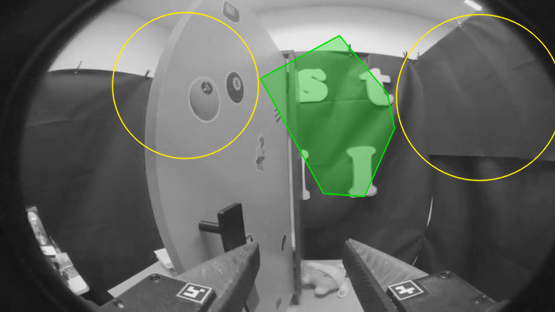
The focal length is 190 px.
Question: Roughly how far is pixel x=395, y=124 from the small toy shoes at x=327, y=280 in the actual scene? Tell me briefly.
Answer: It comes to 93.6 cm.

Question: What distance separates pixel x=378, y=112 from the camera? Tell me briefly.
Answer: About 91.2 cm from the camera.

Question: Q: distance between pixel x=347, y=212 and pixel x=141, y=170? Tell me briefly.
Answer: About 134.7 cm apart.

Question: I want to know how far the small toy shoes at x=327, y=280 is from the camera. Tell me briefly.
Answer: It's roughly 55.7 cm from the lens.

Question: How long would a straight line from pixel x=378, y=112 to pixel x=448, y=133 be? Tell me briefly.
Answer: 41.1 cm

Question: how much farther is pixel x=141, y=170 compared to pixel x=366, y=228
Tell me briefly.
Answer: It's 15.5 cm deeper.

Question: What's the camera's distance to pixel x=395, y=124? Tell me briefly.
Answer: 88.1 cm or so.

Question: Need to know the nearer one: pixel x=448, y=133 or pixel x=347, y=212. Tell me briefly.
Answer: That's pixel x=448, y=133.

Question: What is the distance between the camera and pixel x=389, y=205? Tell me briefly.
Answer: It's about 87.7 cm away.

